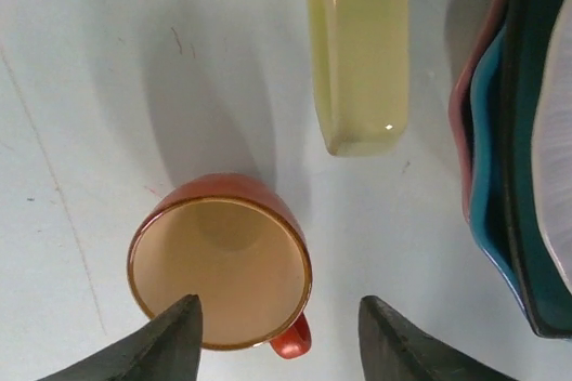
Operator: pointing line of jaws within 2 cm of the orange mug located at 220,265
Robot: no
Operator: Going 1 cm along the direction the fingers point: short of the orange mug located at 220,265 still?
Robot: yes
